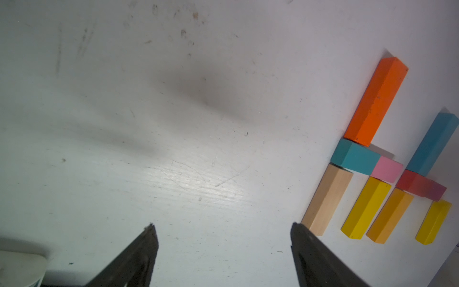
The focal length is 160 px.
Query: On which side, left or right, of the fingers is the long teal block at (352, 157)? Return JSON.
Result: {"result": "right"}
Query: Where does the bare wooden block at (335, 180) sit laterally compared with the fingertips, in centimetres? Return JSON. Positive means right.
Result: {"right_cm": 12.8}
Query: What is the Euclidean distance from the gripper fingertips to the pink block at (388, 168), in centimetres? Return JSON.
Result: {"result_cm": 24.5}
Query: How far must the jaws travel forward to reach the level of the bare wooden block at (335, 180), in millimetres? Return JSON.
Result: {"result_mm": 87}
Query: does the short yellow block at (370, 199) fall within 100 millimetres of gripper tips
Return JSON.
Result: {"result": false}
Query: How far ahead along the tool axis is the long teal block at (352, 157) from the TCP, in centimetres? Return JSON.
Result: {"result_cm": 9.5}
